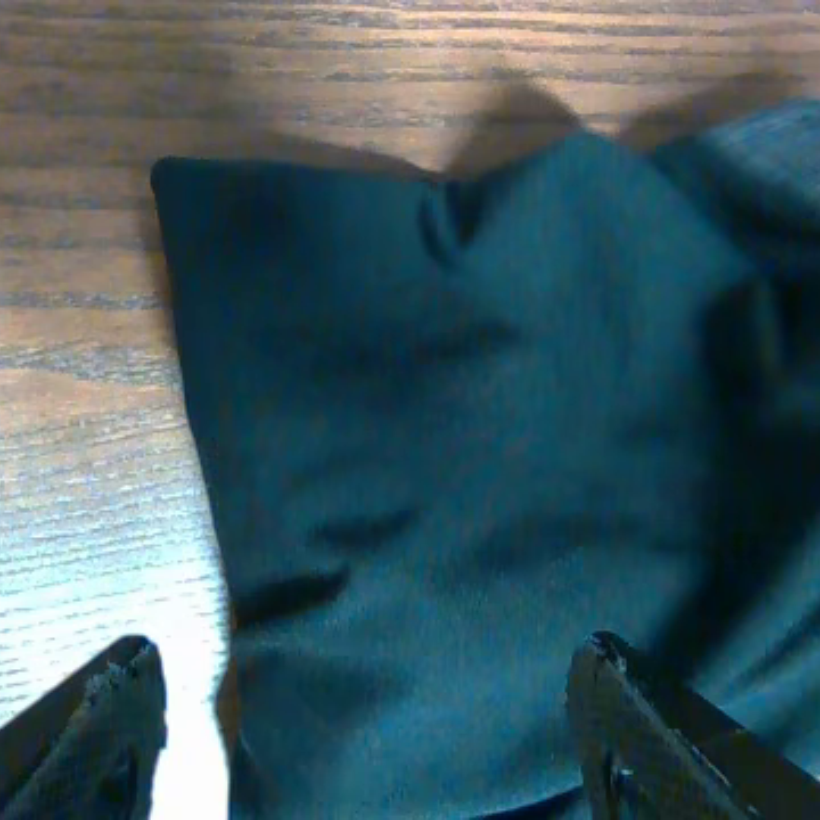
To grab the black garment at (604, 395), do I steer left or right?
Answer: right
Tell me whether the jaws would still fall short of the black garment at (604, 395) once pushed 9 in along their axis.
Answer: no
